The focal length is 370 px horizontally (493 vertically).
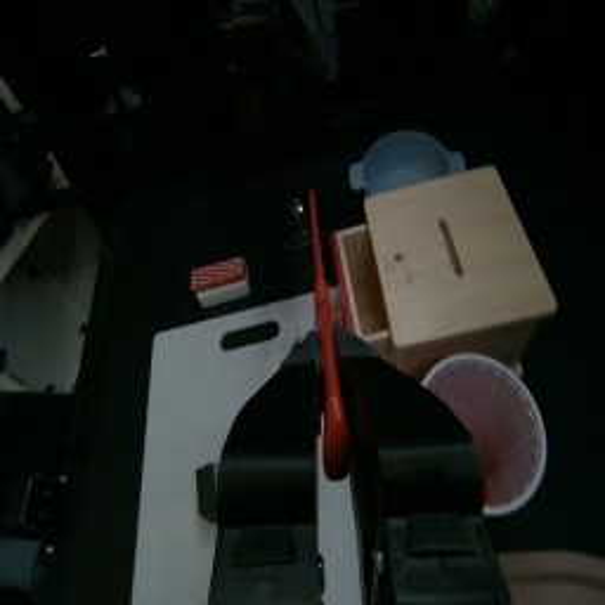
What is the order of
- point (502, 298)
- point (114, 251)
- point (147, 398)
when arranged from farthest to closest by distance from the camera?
point (114, 251)
point (147, 398)
point (502, 298)

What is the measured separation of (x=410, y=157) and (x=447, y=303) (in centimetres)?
30.5

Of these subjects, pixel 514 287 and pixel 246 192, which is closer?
pixel 514 287

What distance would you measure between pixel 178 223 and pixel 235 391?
0.260 metres

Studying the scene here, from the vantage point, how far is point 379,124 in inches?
27.19

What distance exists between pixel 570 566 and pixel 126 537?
1.393 ft

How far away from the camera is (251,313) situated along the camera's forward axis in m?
0.499

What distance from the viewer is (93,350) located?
488mm

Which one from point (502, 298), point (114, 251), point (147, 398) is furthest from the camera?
point (114, 251)

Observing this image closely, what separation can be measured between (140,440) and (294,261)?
0.871ft

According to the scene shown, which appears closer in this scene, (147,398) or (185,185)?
(147,398)

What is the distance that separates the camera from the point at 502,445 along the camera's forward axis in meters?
0.331

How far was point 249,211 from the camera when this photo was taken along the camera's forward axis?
596mm

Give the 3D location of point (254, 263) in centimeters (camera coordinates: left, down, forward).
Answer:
(7.4, -4.4, 54.2)

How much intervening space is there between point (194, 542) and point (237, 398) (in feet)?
0.405

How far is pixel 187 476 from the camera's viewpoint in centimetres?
39.8

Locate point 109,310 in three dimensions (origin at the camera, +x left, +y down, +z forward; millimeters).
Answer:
(275, 8, 518)

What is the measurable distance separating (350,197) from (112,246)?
1.259 ft

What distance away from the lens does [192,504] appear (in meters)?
0.383

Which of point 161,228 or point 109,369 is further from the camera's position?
point 161,228

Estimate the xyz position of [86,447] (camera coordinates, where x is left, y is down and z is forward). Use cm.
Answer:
(25.2, 12.5, 42.2)

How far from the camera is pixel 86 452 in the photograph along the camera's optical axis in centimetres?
41.9

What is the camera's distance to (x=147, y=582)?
35.0 cm
